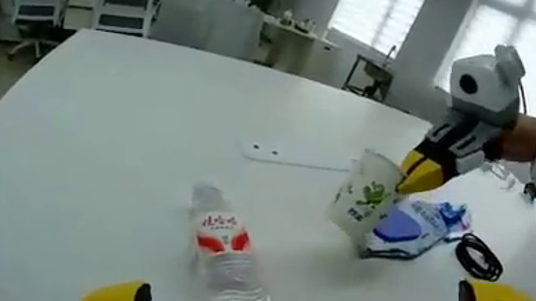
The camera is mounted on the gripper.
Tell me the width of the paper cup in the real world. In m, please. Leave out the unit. 0.054
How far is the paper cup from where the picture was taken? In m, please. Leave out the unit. 0.292
